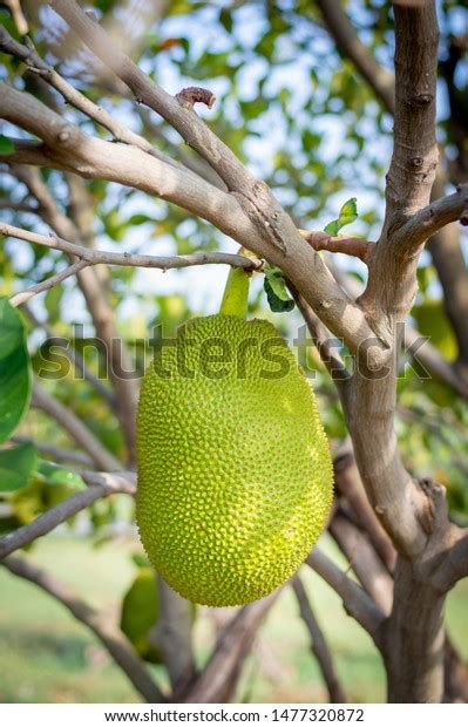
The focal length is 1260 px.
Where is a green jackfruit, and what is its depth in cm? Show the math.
Pixel: (230, 462)
Opposite edges: (228, 317), (232, 605)
Size in the image = √((232 - 228)² + (605 - 317)²) = 288 px
Actual size ≈ 35.0 cm
Distance = focal length · actual size / size in the image = 1260 · 35.0 / 288 = 153.1 cm
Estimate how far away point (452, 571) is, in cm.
164.3
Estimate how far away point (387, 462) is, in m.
1.587
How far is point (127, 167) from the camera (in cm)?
136.9
